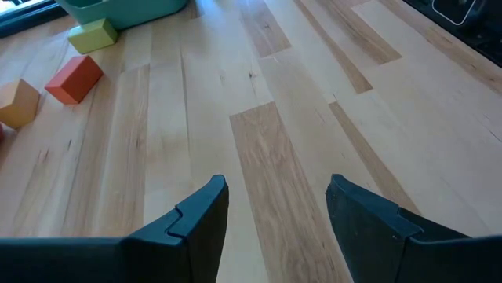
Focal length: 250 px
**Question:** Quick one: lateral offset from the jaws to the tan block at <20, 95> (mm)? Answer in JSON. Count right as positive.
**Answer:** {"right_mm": -311}

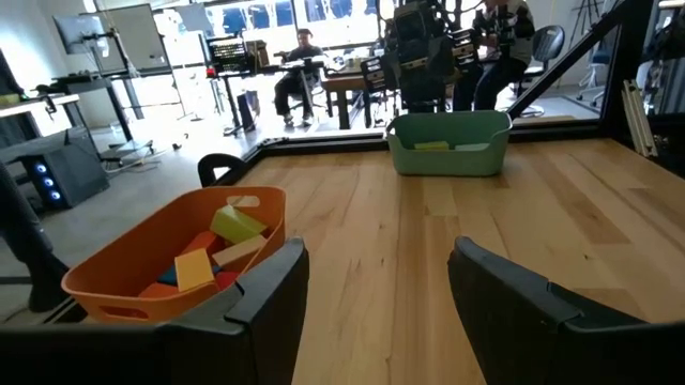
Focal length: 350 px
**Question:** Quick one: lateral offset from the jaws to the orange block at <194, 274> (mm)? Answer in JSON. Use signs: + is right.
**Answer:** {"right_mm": -143}

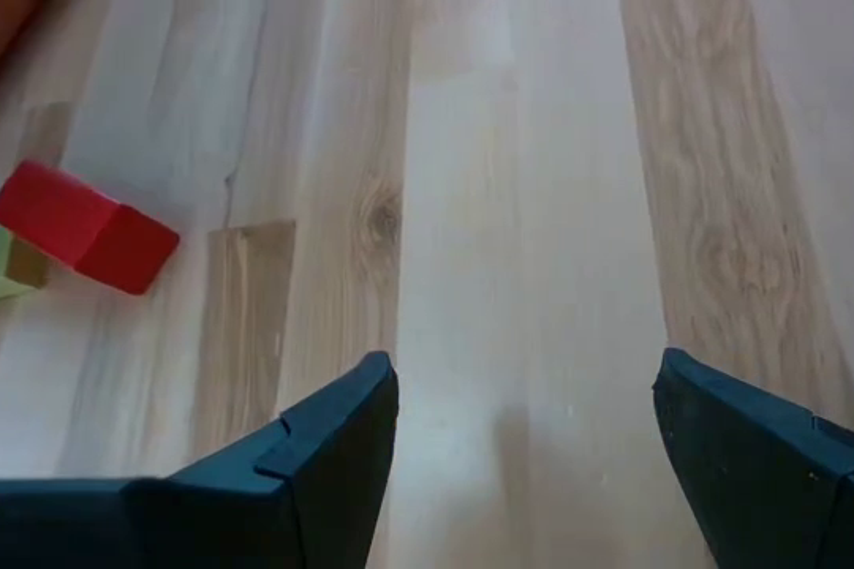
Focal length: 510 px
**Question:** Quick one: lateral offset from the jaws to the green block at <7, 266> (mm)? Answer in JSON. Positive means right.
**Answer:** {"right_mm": -204}

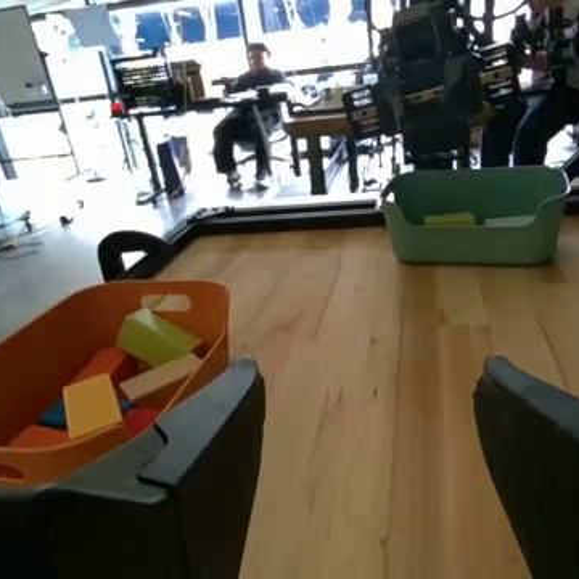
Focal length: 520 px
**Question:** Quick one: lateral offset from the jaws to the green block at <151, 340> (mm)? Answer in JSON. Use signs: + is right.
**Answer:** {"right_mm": -139}

